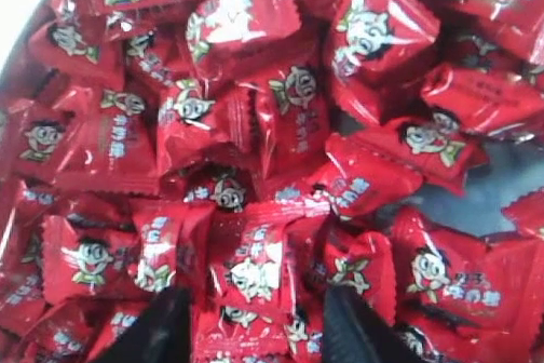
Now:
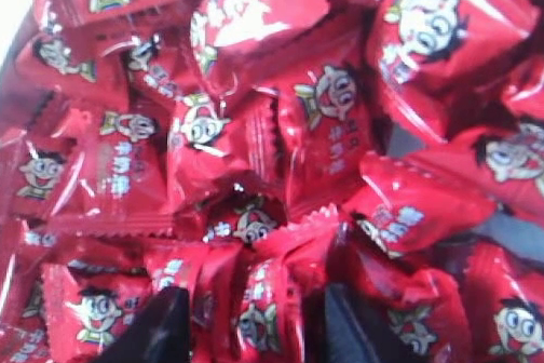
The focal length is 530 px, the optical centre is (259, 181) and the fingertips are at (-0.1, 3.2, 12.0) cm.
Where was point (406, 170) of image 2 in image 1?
[359, 149]
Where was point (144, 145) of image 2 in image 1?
[137, 119]
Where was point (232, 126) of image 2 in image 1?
[217, 107]
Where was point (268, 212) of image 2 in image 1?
[239, 180]
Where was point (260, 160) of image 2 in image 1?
[239, 135]
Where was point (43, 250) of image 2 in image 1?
[41, 206]
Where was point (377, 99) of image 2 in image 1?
[331, 92]
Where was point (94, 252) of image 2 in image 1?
[90, 207]
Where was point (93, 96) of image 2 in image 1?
[94, 76]
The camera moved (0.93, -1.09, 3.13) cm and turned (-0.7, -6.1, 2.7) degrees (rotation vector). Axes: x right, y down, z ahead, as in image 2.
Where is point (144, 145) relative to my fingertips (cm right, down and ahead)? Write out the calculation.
Match in image 1: (137, 119)
Lens distortion: small
Without the rotation = (137, 119) rotated by (0.7, 6.1, -2.7) degrees = (192, 118)
Shift in x = 192 - 144 = 48 px
Pixels from centre = 192 - 259 = -67 px
Depth = (focal length * move right - pixels from centre * move ahead) / shift = (530 * 0.93 - (-67) * 3.13) / 48 = (492.9 - (-209.71)) / 48 = 702.61 / 48 = 14.6 cm
Right of the camera = (x - centre x) * depth / focal length = (144 - 259) * 14.6 / 530 = -3.2 cm
Down from the camera = (y - centre y) * depth / focal length = (145 - 181) * 14.6 / 530 = -1.0 cm
Offset = (right, down, depth) - fingertips = (-3.2, -1.0, 14.6) - (-0.1, 3.2, 12.0) = (-3.1, -4.2, 2.6) cm
Between the fingers? no
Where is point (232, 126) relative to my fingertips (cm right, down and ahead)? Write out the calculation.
Match in image 1: (217, 107)
Lens distortion: small
Without the rotation = (217, 107) rotated by (0.7, 6.1, -2.7) degrees = (270, 101)
Shift in x = 270 - 232 = 38 px
Pixels from centre = 270 - 259 = 11 px
Depth = (focal length * move right - pixels from centre * move ahead) / shift = (530 * 0.93 - 11 * 3.13) / 38 = (492.9 - 34.43) / 38 = 458.47 / 38 = 12.1 cm
Right of the camera = (x - centre x) * depth / focal length = (232 - 259) * 12.1 / 530 = -0.6 cm
Down from the camera = (y - centre y) * depth / focal length = (126 - 181) * 12.1 / 530 = -1.3 cm
Offset = (right, down, depth) - fingertips = (-0.6, -1.3, 12.1) - (-0.1, 3.2, 12.0) = (-0.5, -4.5, 0.1) cm
Between the fingers? no
